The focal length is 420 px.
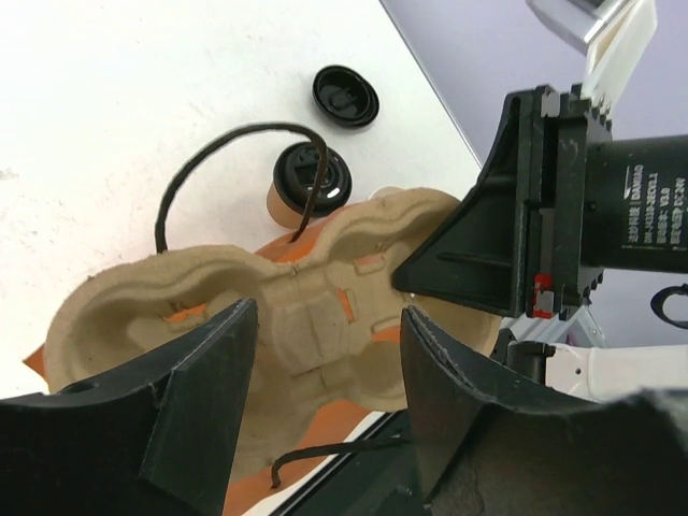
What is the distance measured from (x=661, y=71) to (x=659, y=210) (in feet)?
1.732

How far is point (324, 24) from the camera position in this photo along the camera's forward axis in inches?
25.64

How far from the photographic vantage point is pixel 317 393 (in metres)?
0.202

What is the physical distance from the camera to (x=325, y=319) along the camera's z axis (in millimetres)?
205

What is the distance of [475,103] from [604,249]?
0.656m

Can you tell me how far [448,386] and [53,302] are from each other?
1.449ft

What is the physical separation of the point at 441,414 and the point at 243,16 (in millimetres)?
647

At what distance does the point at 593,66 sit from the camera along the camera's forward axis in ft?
0.546

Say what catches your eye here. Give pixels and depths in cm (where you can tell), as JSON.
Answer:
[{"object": "black cord handle", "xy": [227, 138]}, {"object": "takeout coffee", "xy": [307, 181], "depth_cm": 44.6}]

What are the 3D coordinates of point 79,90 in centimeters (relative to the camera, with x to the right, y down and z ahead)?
(-29.3, -19.2, 46.6)

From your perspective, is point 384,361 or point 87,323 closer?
point 87,323

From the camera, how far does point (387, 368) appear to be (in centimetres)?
21.3

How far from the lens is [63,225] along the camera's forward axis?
0.426 metres

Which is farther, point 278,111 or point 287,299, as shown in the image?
point 278,111

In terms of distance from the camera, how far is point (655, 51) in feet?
1.736

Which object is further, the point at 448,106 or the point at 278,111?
the point at 448,106

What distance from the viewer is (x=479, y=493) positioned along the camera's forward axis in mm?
67

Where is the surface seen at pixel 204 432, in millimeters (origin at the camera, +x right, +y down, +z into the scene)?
(-31, 39, 96)
